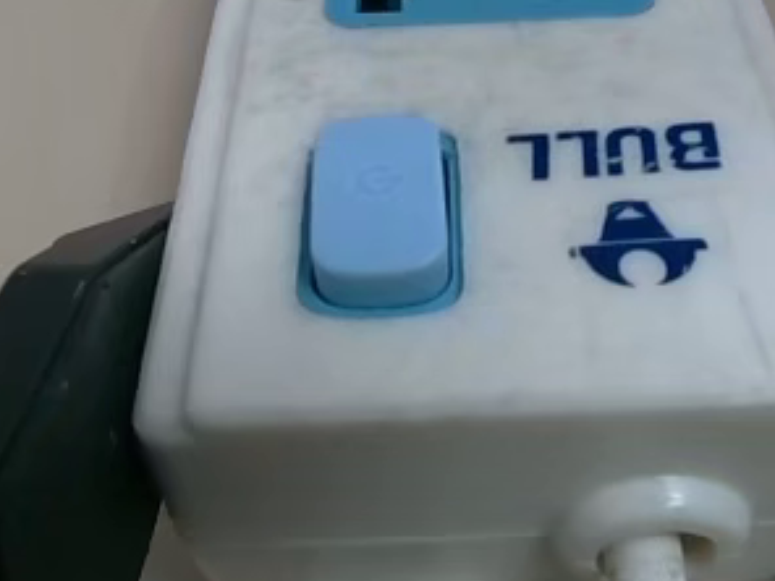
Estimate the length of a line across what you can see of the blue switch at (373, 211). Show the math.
True size ~ 1.0 cm
Edge pixels: (310, 211), (449, 211)
Apparent size = 449 - 310 = 139 px
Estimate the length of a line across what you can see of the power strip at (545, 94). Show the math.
True size ~ 5.9 cm
Edge pixels: (171, 237), (763, 12)
Apparent size = sqrt((763 - 171)**2 + (237 - 12)**2) = 633 px
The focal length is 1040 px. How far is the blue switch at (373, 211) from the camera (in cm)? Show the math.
Depth = focal length * true size / apparent size = 1040 * 1.0 / 139 = 7.5 cm
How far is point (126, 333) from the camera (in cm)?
8.0
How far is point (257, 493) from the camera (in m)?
0.077
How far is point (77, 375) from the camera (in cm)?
7.1
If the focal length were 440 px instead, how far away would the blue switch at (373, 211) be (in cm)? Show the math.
Depth = focal length * true size / apparent size = 440 * 1.0 / 139 = 3.2 cm
